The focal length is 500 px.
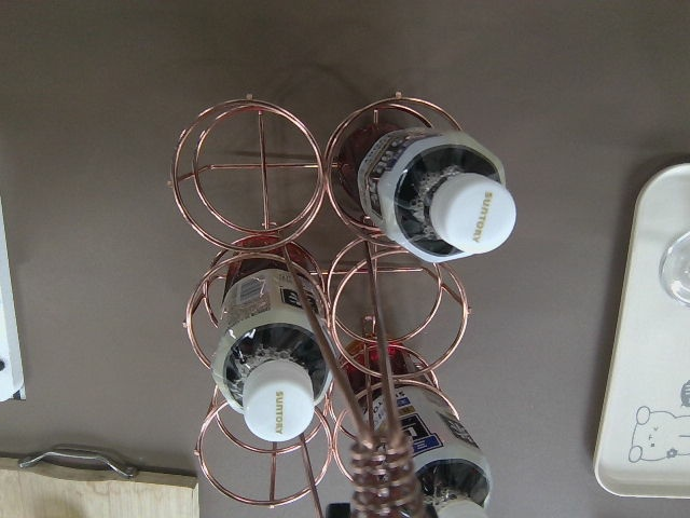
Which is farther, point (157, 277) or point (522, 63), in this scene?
point (157, 277)

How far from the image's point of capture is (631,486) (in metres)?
0.474

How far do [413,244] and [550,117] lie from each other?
19.7cm

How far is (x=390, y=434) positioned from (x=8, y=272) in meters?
0.407

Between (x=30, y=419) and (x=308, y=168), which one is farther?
(x=30, y=419)

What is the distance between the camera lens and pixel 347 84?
0.384 meters

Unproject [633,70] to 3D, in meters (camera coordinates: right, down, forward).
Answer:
(0.215, -0.143, 0.373)

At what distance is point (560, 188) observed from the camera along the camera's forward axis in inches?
15.74

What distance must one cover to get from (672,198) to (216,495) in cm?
49.0

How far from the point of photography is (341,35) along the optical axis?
375 mm

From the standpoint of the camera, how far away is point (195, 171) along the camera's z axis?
393 mm

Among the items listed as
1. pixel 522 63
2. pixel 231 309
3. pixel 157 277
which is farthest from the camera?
pixel 157 277

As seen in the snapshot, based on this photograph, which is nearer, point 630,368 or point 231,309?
point 231,309

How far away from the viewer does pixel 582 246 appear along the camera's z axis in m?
0.412

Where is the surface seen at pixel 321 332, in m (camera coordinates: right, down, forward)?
(-0.012, 0.037, 0.262)

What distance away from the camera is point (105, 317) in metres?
0.448

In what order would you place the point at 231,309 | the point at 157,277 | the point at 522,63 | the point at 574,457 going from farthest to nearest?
the point at 574,457
the point at 157,277
the point at 522,63
the point at 231,309

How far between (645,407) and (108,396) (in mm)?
493

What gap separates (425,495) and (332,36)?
31.7cm

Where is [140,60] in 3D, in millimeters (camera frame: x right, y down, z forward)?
(-158, -155, 385)

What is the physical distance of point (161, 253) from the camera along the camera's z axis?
0.428m

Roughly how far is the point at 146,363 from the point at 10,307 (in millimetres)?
128

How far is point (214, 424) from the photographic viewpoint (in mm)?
474
